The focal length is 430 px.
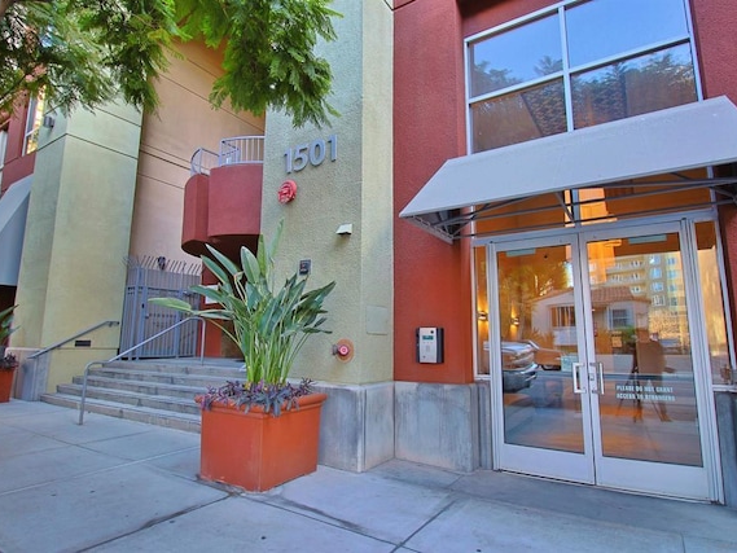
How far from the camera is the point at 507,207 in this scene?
5.22 metres

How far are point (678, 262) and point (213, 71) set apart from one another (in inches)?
535

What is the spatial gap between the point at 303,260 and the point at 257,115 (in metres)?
1.90

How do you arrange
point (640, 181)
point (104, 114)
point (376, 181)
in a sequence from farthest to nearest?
1. point (104, 114)
2. point (376, 181)
3. point (640, 181)

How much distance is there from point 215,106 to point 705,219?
17.6 ft

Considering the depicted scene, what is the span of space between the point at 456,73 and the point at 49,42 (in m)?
5.68

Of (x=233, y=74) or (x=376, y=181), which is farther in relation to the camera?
(x=376, y=181)

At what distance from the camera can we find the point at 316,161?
232 inches

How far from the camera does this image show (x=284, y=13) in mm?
4165

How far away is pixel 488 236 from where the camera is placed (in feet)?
17.9

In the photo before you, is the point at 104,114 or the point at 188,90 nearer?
the point at 104,114

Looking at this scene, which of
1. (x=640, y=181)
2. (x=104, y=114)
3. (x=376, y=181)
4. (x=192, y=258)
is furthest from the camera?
(x=192, y=258)

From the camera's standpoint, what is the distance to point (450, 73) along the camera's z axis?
5810 millimetres

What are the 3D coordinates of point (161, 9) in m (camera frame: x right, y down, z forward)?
(-2.22, -2.86, 4.61)

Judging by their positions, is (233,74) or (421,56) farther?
(421,56)

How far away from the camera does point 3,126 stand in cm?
1348

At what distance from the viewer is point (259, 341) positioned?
4.63 m

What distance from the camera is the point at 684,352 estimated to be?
170 inches

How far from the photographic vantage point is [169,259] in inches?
471

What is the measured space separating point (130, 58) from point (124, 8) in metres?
0.64

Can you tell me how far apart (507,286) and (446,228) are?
106cm

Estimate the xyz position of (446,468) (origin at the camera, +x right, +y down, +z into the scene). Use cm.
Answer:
(91, 225, 505)

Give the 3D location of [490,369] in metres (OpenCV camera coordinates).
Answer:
(1.49, 1.14, 5.28)
